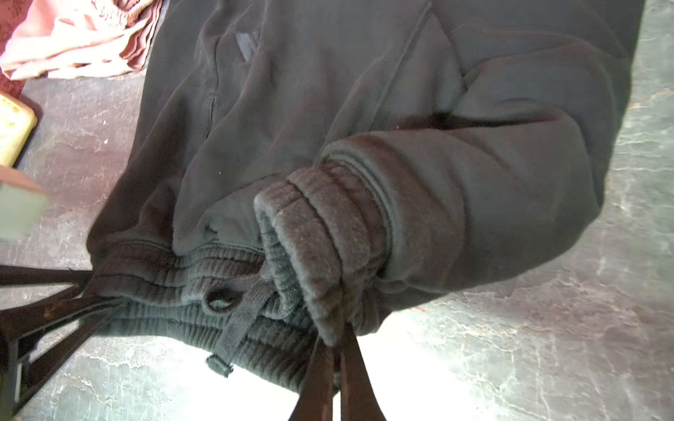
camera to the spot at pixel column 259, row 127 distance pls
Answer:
8.1 inches
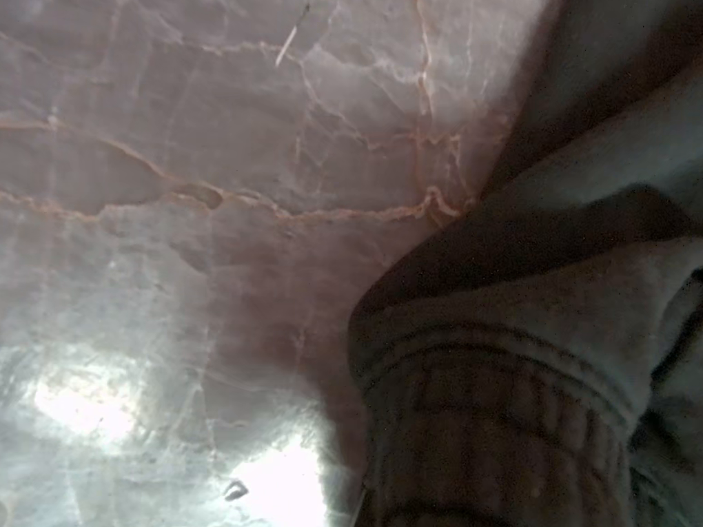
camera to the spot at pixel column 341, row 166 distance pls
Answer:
4.8 inches
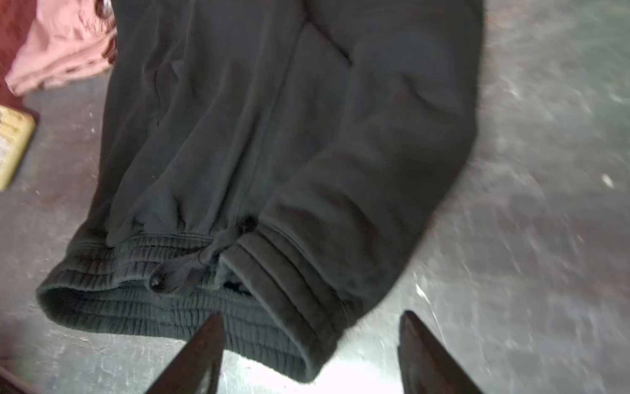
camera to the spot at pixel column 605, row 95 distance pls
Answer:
7.5 inches
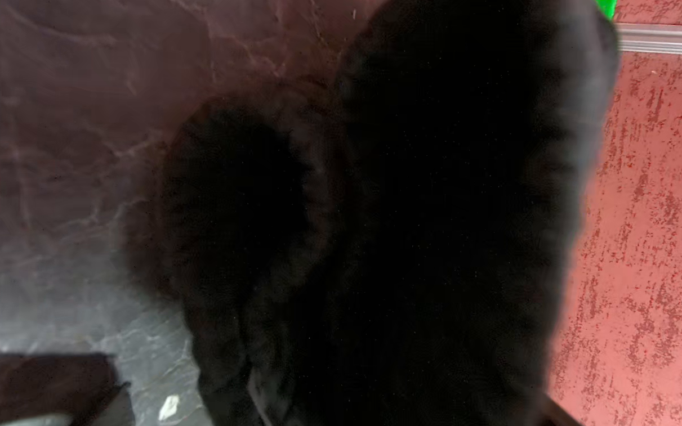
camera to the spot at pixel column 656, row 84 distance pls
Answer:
26.9 inches
